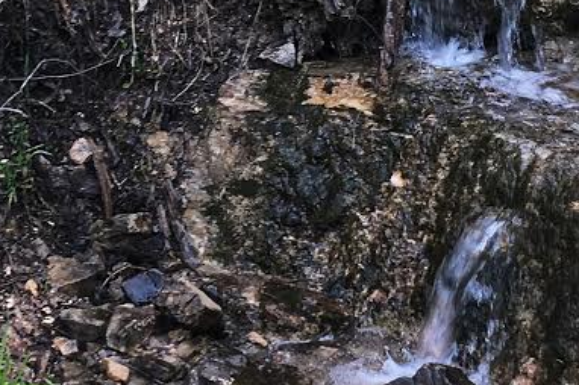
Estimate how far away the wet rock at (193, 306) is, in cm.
468.8
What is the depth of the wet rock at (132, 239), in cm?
491.4
